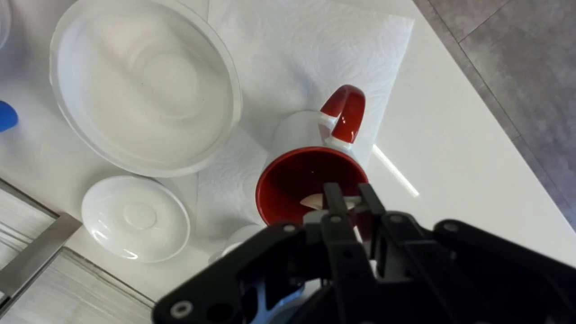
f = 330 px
distance from camera to the paper towel near [360, 49] ... 0.30 m
farther of the white saucer near [135, 218] and the shallow white bowl near [148, 90] ... the white saucer
depth of the pale spoon-like utensil near [311, 201] ... 0.30 m
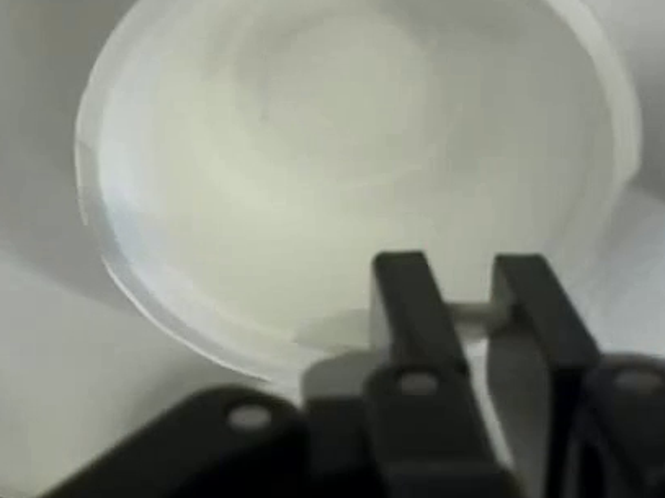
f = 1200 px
distance from camera to the point at [131, 373] ... 0.44 m
farther of the point at [33, 113] and the point at [528, 296] ... the point at [33, 113]
depth of the point at [167, 266] ... 0.36 m
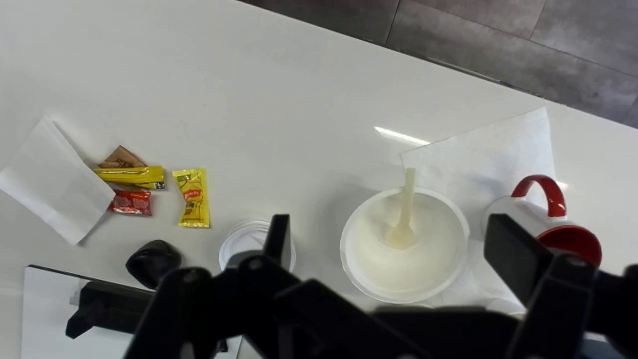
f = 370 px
distance from camera to the white bowl near [379, 267] ... 0.48 m
farther of the pale spoon near [405, 211] and the point at [536, 26] ... the point at [536, 26]
depth of the point at [473, 132] ... 0.44 m
